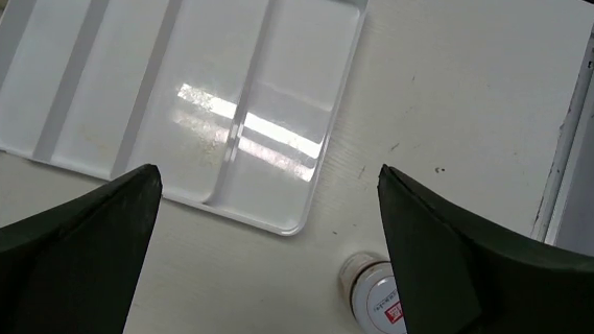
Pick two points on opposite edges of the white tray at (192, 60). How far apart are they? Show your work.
True size ≈ 36.3 cm
Opposite edges: (4, 14), (334, 113)
Size in the image = √((334 − 4)² + (113 − 14)²) = 345 px
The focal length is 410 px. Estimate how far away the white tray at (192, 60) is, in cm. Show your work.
Distance from the camera = focal length × true size / size in the image = 410 × 36.3 / 345 = 43.1 cm
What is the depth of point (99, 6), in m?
0.451
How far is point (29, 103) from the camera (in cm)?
43.5
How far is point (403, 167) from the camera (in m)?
0.433
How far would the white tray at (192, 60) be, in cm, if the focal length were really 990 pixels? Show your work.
Distance from the camera = focal length × true size / size in the image = 990 × 36.3 / 345 = 104.2 cm
